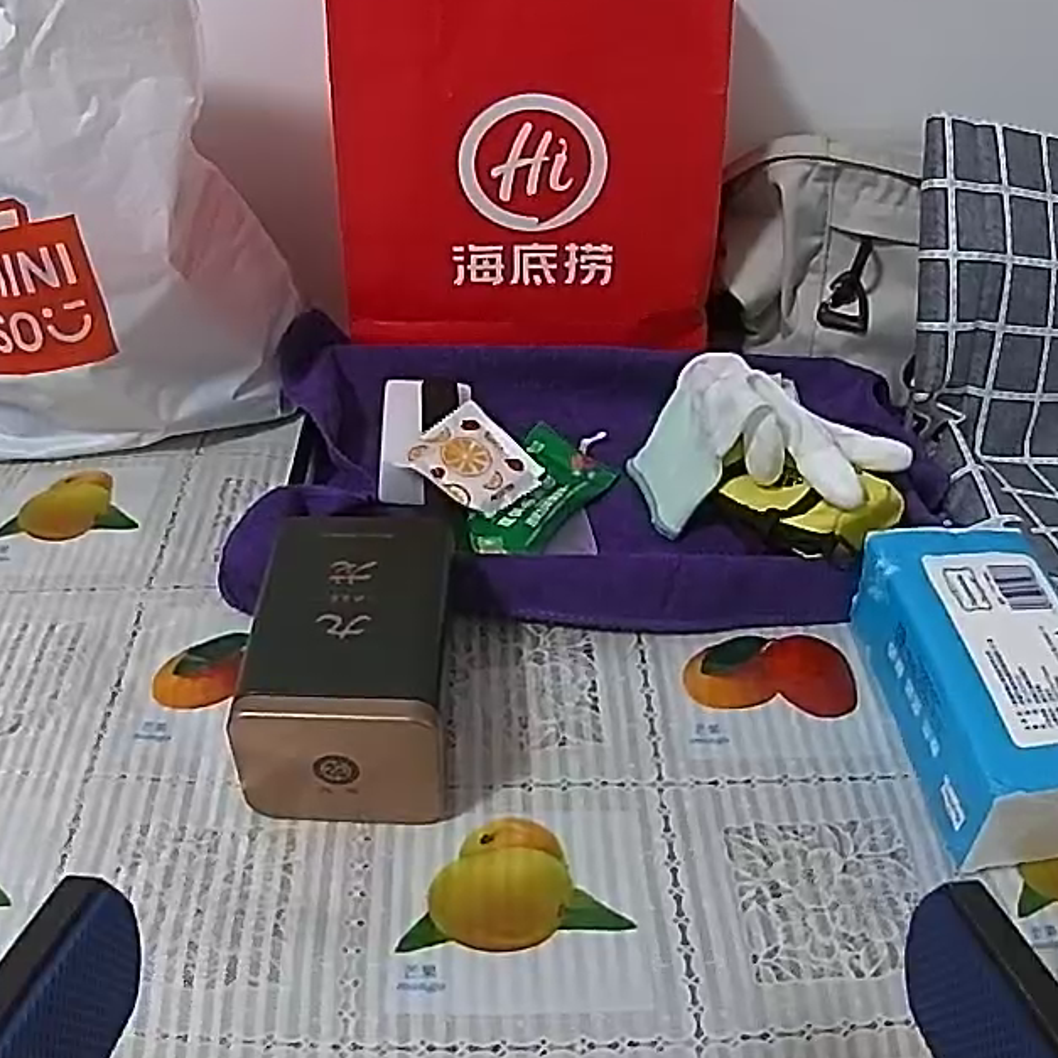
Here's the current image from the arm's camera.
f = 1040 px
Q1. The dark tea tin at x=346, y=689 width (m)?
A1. about 0.08 meters

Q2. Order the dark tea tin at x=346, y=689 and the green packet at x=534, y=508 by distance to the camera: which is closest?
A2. the dark tea tin

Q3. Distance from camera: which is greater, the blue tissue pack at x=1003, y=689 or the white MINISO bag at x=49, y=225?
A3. the white MINISO bag

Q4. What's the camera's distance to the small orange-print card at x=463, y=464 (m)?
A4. about 0.53 meters

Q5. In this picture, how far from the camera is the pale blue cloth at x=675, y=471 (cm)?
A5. about 54 centimeters

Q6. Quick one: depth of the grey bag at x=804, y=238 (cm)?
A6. about 61 centimeters

